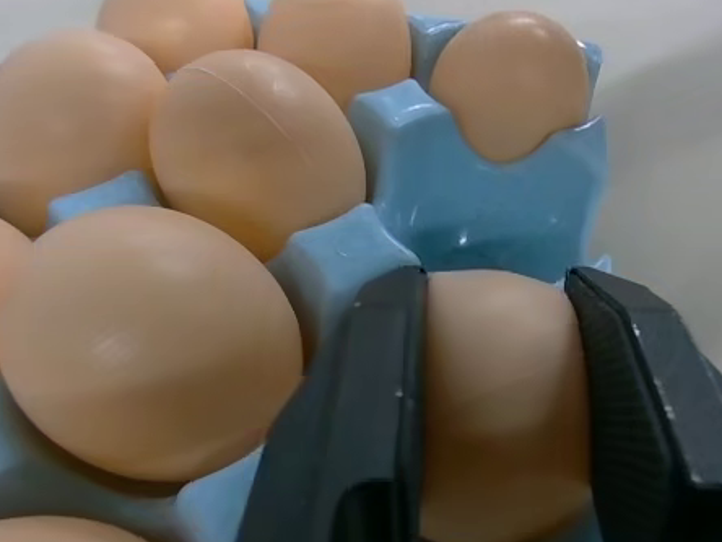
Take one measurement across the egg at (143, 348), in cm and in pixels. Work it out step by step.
Real size ≈ 3.4 cm
Opposite edges: (76, 454), (219, 231)
Size in pixels = √((219 - 76)² + (454 - 231)²) = 265 px
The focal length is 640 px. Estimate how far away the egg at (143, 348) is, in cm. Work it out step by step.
Depth = focal length · real size / size in pixels = 640 · 3.4 / 265 = 8.2 cm
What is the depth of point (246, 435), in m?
0.082
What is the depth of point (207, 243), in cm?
8.9
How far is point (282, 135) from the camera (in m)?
0.105
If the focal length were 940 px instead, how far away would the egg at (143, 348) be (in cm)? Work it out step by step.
Depth = focal length · real size / size in pixels = 940 · 3.4 / 265 = 12.1 cm
